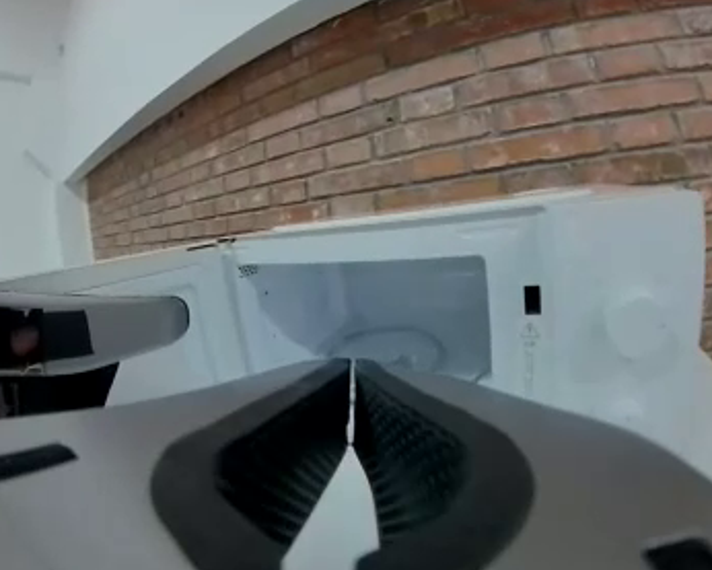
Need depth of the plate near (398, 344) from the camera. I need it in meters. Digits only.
0.51

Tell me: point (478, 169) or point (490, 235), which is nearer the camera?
point (490, 235)

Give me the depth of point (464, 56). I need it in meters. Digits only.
0.44

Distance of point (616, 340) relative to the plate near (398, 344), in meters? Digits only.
0.36

